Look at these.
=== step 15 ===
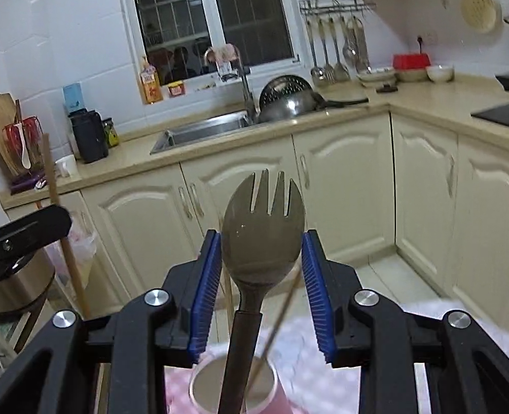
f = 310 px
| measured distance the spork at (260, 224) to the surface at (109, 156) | 54.4 in |
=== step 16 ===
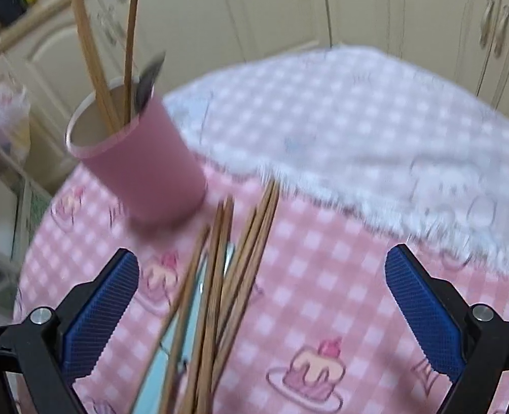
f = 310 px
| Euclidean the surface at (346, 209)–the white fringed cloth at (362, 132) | 3.2 in |
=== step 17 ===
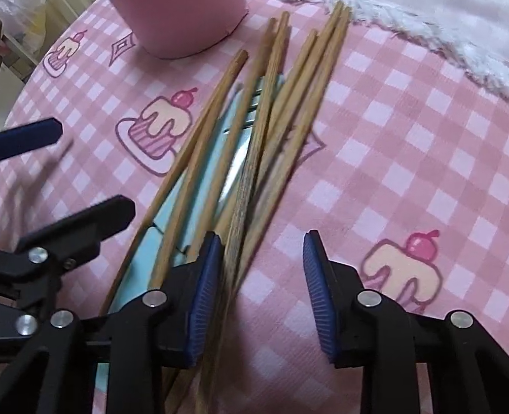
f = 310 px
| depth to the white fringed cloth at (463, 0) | 5.4 in |
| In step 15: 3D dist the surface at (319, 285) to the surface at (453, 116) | 39.1 in |
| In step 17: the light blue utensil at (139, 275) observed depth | 5.7 in |
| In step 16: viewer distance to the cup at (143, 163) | 8.3 in |
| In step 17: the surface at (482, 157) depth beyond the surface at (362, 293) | 1.5 in |
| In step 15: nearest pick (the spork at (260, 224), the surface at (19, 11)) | The spork at (260, 224) |
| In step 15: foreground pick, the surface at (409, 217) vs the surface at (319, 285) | The surface at (319, 285) |
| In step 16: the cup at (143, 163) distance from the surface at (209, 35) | 42.6 in |
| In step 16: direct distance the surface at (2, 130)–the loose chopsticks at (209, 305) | 46.0 in |
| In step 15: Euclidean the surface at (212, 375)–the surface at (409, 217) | 48.0 in |
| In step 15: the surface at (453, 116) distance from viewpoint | 32.1 in |
